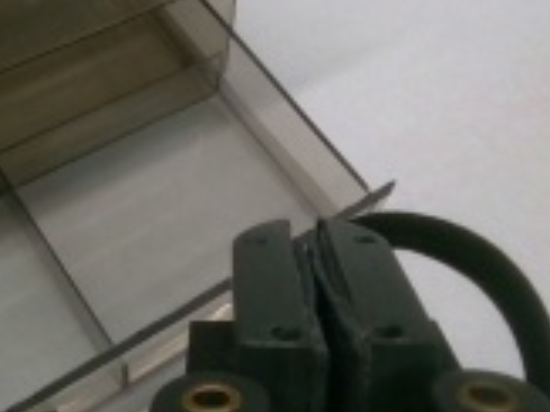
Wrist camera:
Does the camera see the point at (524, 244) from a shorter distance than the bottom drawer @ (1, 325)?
no
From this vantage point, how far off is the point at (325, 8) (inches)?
10.3
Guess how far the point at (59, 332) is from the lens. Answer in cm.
18.2
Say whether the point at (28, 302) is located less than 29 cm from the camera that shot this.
yes
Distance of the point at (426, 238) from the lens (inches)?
4.1
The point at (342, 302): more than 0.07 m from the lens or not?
yes
